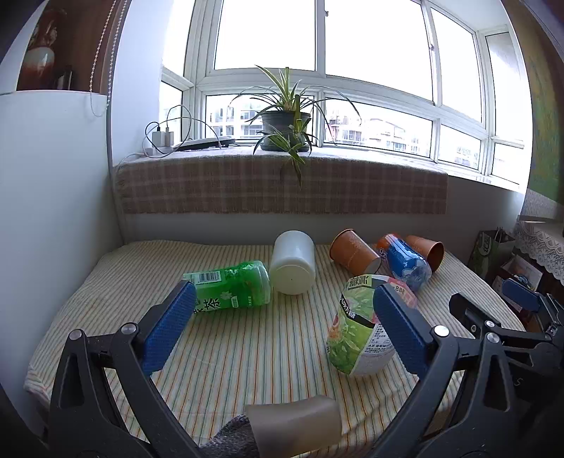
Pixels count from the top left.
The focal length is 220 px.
Query: Which horizontal direction in the camera image points from the orange cup at pixel (x=349, y=250) toward the green bottle at pixel (x=243, y=285): right or left?
Result: left
Query: Tap the orange cup at pixel (x=349, y=250) on its side nearest the green bottle at pixel (x=243, y=285). Does it scoot left or right as the camera sees it?
Result: right
